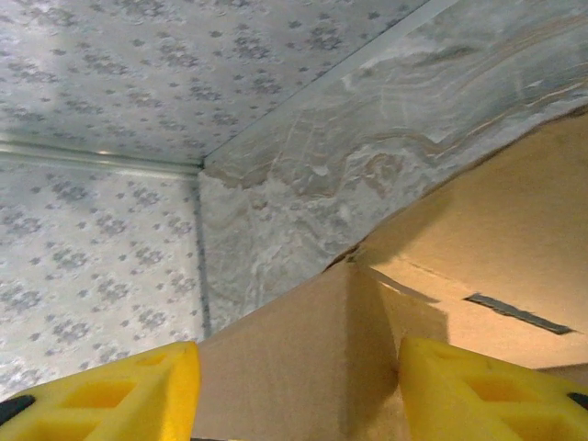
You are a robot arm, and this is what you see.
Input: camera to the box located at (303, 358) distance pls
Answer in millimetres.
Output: 102mm
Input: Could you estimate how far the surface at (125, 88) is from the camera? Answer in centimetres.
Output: 47.2cm
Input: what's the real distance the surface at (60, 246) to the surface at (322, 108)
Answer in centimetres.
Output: 47.9cm
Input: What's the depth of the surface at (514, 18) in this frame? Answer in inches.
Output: 11.8in
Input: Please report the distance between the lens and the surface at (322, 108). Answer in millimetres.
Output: 468mm
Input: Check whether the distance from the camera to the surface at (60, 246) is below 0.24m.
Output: No
